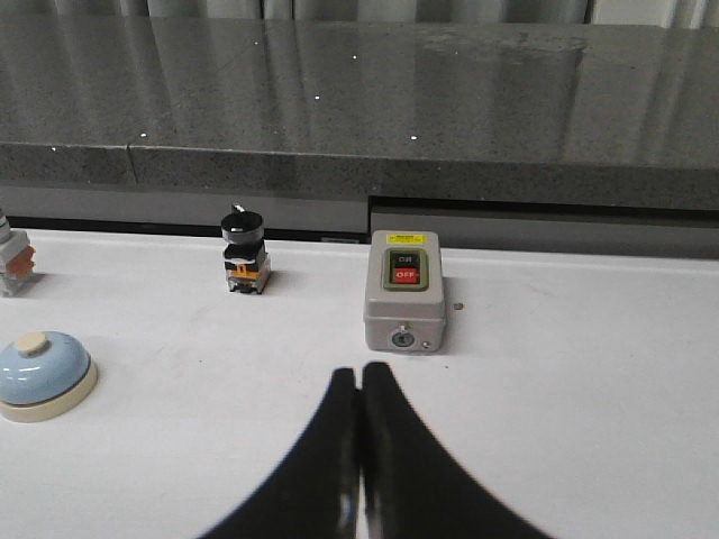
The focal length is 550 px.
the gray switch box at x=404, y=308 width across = 5.6 cm.
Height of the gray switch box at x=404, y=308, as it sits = 5.3 cm.
